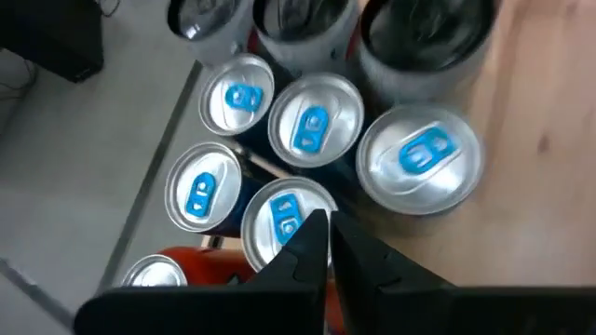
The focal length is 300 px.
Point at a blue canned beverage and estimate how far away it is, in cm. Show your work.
Position in the image: (318, 110)
Endpoints: (311, 177), (320, 74)
Size in pixels = √((320 - 311)² + (177 - 74)²) = 103 px
Actual size ≈ 5.5 cm
Depth = focal length · actual size / size in pixels = 300 · 5.5 / 103 = 16.0 cm
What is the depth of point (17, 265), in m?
1.753
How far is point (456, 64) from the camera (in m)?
0.116
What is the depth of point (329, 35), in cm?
14.3
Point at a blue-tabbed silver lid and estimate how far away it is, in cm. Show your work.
Position in the image: (238, 89)
Endpoints: (200, 116), (272, 75)
Size in pixels = √((272 - 200)² + (116 - 75)²) = 83 px
Actual size ≈ 5.0 cm
Depth = focal length · actual size / size in pixels = 300 · 5.0 / 83 = 18.1 cm
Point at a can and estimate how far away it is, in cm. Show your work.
Position in the image: (421, 150)
Endpoints: (357, 159), (483, 159)
Size in pixels = 483 - 357 = 126 px
Actual size ≈ 5.2 cm
Depth = focal length · actual size / size in pixels = 300 · 5.2 / 126 = 12.4 cm
